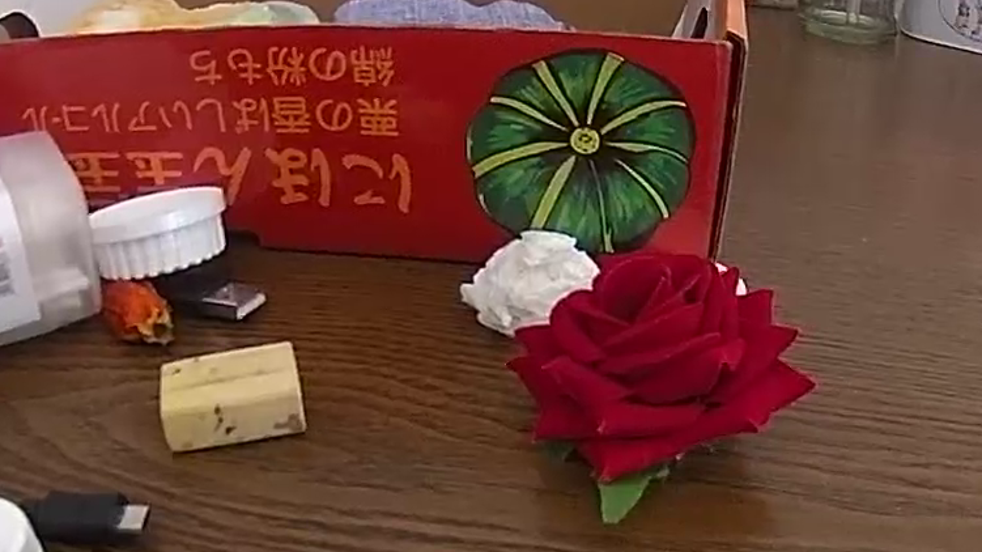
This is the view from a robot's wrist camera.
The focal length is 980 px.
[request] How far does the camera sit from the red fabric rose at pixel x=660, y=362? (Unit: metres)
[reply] Roughly 0.188 m.
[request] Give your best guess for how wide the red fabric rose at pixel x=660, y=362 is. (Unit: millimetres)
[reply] I'd say 54 mm.
